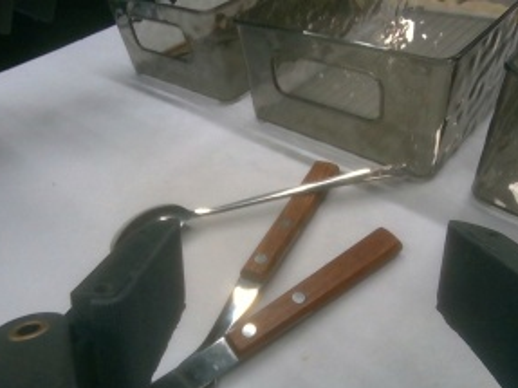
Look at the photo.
Q1. Out of the spoon near (304, 188) and the knife handle near (259, 329), which is closer in? Format: JSON
A1. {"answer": "knife handle"}

Q2. Roughly how long would you say the knife handle near (259, 329) is? In inches, please. Format: JSON
A2. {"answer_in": 3.8}

Q3. Measure the width of the knife handle near (259, 329) from the image. In inches, please. Format: JSON
A3. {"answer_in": 0.6}

